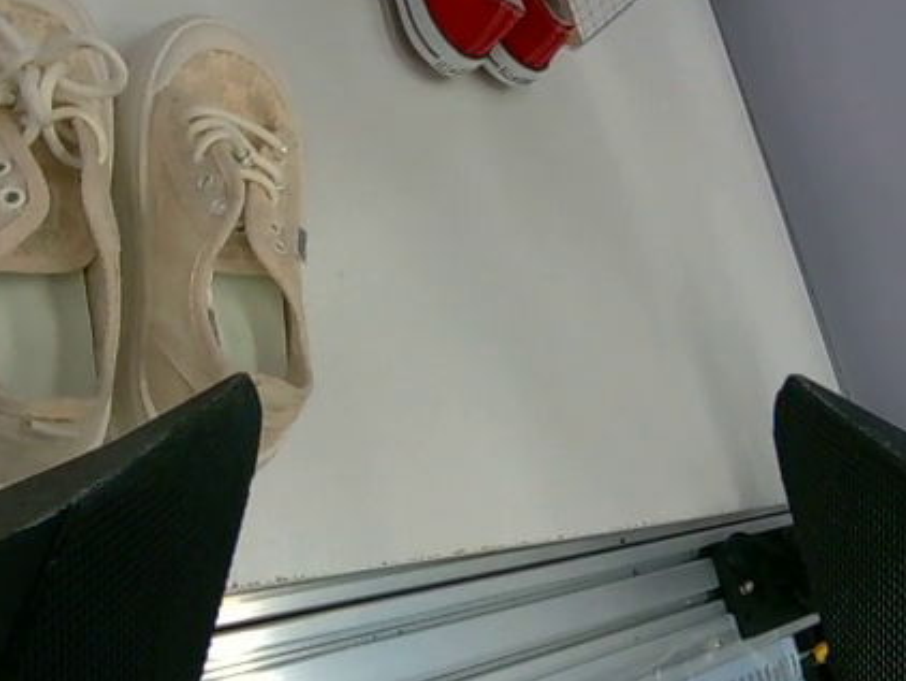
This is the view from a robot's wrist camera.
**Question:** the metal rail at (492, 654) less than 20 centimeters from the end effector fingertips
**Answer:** Nope.

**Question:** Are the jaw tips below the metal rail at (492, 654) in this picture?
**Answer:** Nope.

